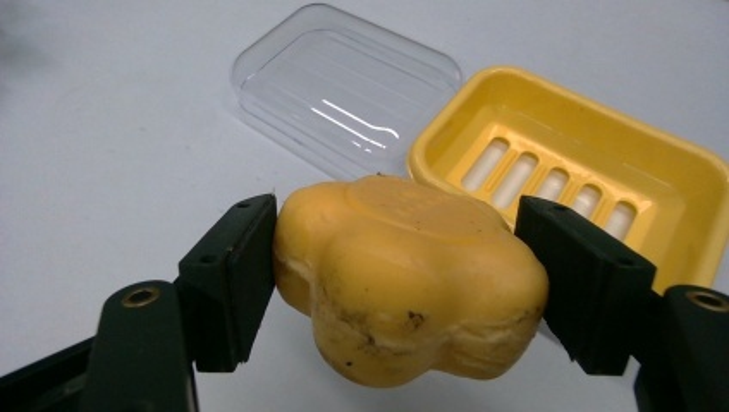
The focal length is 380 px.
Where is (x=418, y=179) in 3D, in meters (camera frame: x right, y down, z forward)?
(0.025, -0.012, 0.172)

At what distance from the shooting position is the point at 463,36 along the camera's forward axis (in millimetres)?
267

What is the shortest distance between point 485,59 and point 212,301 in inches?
9.77

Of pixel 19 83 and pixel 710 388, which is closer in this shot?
pixel 710 388

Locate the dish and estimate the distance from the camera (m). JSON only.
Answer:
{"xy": [678, 194], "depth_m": 0.179}

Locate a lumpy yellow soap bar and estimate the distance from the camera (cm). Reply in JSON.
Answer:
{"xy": [410, 278], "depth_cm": 6.7}

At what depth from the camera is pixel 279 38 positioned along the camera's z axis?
27.4 cm

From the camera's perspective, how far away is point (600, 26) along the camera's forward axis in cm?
26.8

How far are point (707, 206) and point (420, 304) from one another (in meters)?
0.174

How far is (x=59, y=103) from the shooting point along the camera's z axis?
0.824 feet

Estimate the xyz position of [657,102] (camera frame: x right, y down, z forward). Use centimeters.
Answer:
(18.3, -6.5, 23.1)

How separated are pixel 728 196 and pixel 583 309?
0.144 metres

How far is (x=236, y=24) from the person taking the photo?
286 mm

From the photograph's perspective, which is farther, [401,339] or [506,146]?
[506,146]

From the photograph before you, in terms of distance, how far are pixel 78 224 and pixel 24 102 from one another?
0.391 ft

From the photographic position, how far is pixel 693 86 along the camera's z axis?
236 millimetres

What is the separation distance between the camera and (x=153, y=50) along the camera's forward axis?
27.4 cm

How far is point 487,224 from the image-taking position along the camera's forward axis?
84mm

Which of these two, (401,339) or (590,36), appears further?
(590,36)
